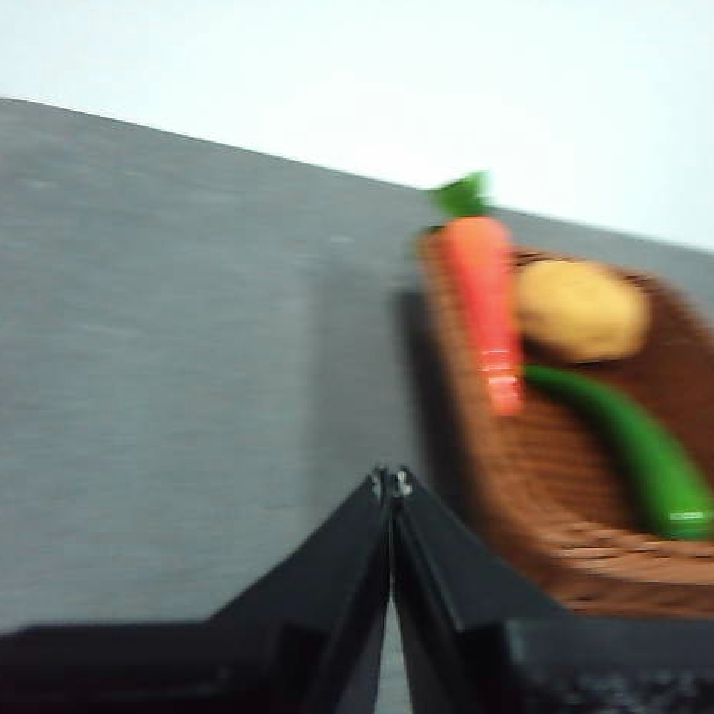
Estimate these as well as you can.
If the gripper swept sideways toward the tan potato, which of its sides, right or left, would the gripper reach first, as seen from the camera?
left

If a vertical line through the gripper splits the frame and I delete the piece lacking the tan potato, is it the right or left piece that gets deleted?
left

